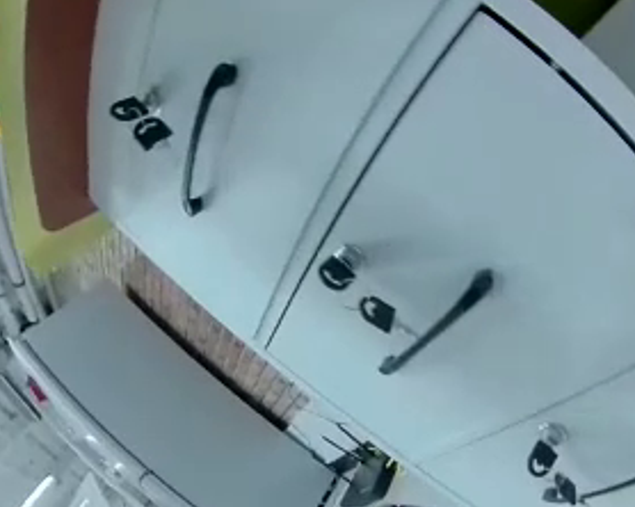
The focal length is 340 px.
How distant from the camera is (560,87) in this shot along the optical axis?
4.59 inches

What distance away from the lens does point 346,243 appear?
20.9 cm

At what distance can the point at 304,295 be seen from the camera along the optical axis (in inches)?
9.77

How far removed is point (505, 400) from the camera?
188 millimetres

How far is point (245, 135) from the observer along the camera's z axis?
216 mm

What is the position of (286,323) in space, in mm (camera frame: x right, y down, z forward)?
(-25, 54, 274)

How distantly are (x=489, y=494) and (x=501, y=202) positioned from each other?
266mm

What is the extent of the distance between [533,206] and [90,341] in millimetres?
1769

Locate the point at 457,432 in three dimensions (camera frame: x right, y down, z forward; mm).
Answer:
(105, 136, 225)

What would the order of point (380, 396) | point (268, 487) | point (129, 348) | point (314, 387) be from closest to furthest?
point (380, 396) → point (314, 387) → point (268, 487) → point (129, 348)

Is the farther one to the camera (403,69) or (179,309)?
(179,309)

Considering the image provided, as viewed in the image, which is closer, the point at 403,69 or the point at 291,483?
the point at 403,69

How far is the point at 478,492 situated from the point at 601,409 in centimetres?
16.1

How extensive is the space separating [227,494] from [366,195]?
4.790 ft

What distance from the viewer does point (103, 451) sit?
1296 mm

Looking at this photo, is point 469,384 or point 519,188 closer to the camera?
point 519,188

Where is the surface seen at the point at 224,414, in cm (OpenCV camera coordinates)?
(-43.9, 69.4, 144.4)

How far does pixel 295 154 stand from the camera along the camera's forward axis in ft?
0.660

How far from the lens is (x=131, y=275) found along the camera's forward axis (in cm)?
167.5

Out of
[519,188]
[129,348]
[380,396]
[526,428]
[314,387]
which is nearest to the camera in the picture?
[519,188]

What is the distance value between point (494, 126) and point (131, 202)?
310 millimetres

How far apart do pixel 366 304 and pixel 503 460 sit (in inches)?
6.78

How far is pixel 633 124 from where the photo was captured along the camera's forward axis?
10.4 cm
